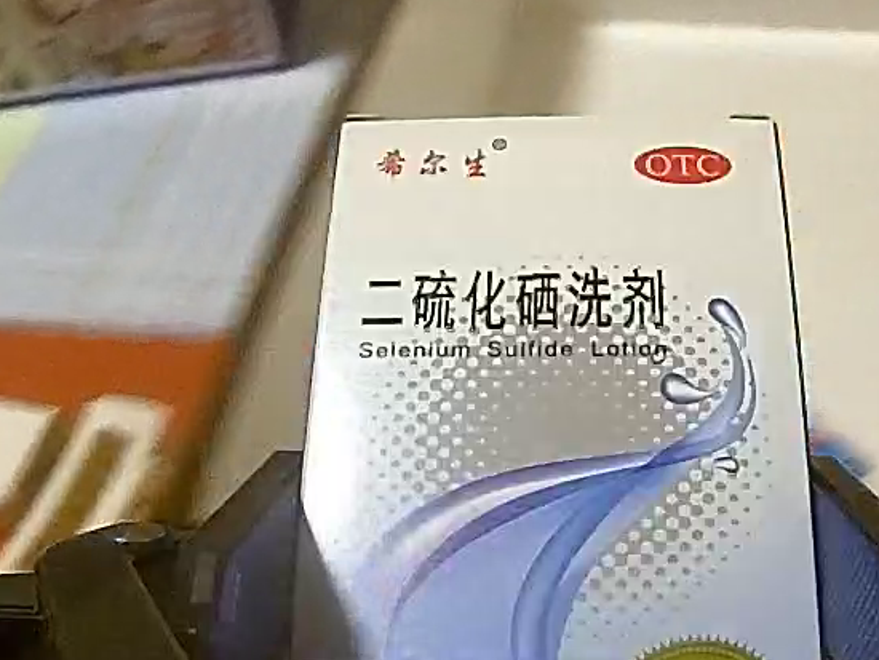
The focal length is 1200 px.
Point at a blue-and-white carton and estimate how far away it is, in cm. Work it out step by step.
Pixel: (553, 592)
Opposite edges: (305, 457), (808, 480)
Size in pixels = √((808 - 305)² + (480 - 457)²) = 504 px
True size ≈ 5.5 cm
Distance = focal length × true size / size in pixels = 1200 × 5.5 / 504 = 13.1 cm
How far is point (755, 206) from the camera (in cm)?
14.4
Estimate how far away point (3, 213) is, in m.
0.488
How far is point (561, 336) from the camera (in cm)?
13.6
